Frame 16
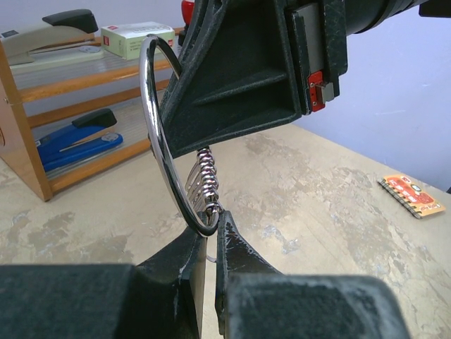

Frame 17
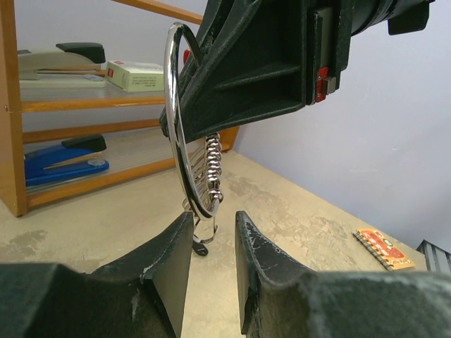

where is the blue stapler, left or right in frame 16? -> Left
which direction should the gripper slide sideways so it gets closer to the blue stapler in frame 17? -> Left
